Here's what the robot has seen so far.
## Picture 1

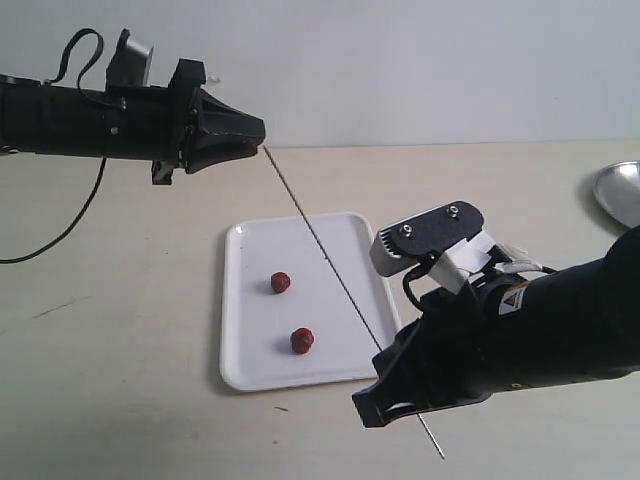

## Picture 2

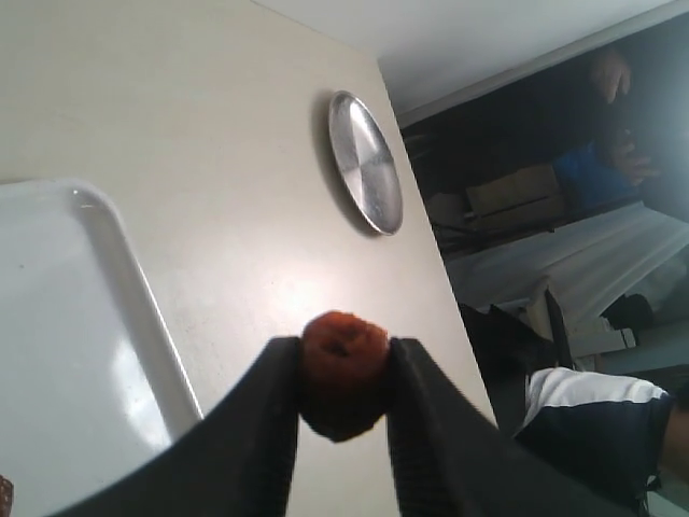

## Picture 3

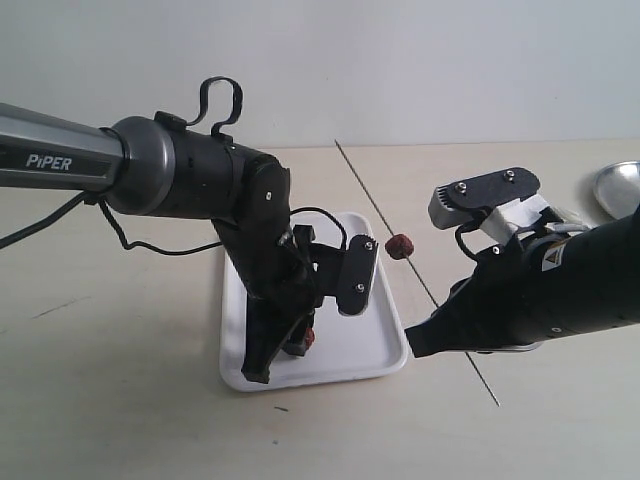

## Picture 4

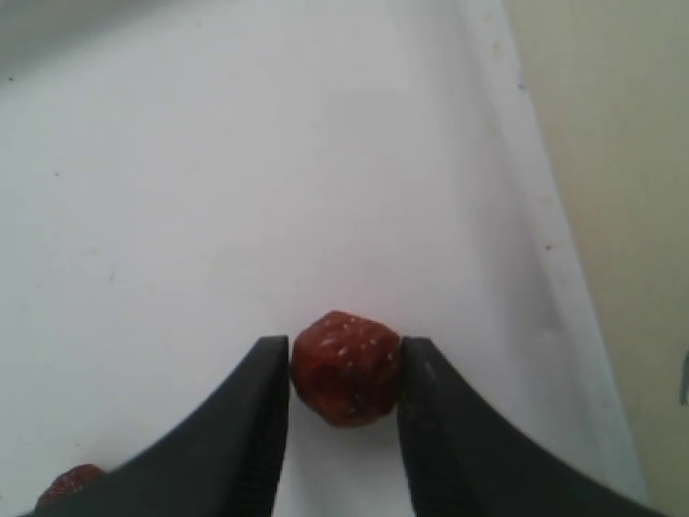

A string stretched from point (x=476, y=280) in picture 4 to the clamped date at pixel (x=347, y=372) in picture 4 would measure 3.7 centimeters.
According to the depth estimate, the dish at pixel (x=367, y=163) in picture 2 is 72.0 centimeters from the camera.
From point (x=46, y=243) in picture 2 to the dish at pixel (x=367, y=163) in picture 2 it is 48.6 centimeters.
